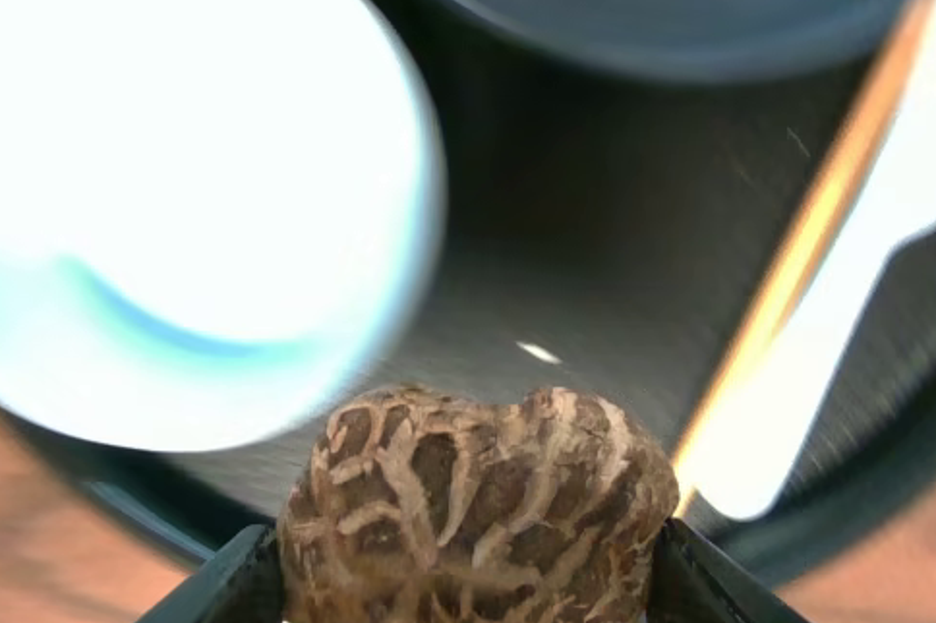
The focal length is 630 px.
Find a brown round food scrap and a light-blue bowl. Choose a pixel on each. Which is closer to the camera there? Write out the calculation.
Brown round food scrap: pixel (482, 509), depth ≈ 7.8 cm
Light-blue bowl: pixel (134, 200), depth ≈ 18.1 cm
Depths: 7.8 < 18.1
Closer to the camera: brown round food scrap
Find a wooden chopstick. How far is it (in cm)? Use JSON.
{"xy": [811, 238], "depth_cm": 18.4}
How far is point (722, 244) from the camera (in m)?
0.189
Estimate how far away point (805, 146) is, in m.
0.187
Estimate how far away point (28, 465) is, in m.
0.191
